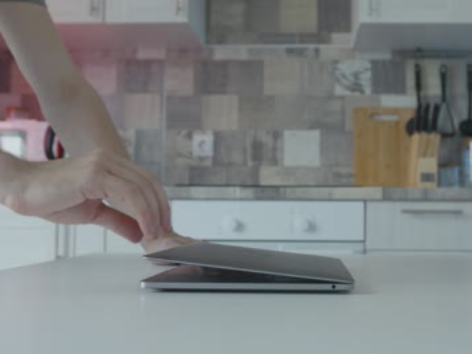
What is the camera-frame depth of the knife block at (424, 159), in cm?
208.0
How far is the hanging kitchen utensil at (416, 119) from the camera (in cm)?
228.0
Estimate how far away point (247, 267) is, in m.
0.52
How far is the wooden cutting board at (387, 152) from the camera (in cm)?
227.5
